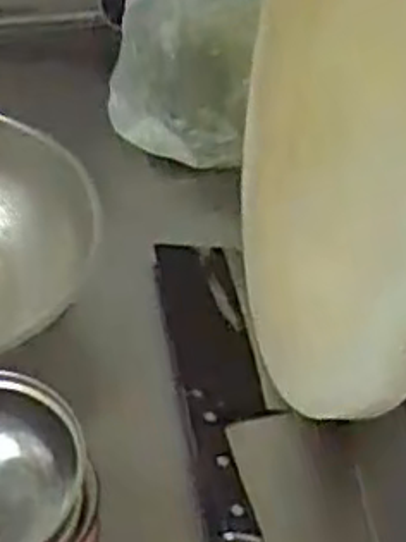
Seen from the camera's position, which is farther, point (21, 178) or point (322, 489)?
point (21, 178)

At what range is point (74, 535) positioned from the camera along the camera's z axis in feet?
1.79

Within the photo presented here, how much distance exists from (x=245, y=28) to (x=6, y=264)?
11.46 inches

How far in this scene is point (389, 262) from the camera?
1.930 ft

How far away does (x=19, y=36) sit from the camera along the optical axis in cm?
106.1

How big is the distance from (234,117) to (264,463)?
34.8 cm

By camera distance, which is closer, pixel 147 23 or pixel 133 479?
pixel 133 479

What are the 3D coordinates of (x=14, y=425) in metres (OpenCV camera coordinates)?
(-0.111, 0.091, 0.607)

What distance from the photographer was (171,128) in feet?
3.03

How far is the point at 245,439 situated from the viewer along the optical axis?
752mm

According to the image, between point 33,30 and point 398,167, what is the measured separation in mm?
563

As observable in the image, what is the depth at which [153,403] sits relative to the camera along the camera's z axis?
747mm

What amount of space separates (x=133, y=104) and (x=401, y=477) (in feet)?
1.47

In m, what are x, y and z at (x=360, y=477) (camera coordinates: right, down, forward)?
(0.108, 0.143, 0.727)

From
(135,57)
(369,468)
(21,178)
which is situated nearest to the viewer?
(369,468)

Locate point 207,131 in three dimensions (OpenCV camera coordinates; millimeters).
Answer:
(4, -127, 944)

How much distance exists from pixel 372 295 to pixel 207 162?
1.284 ft

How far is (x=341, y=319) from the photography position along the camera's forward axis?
2.088 ft

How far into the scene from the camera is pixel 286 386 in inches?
26.98

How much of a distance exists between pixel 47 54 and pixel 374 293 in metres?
0.56

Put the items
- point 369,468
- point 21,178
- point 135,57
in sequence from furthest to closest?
point 135,57 → point 21,178 → point 369,468

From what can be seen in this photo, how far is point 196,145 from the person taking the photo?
945 mm

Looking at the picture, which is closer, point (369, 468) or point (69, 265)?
point (369, 468)
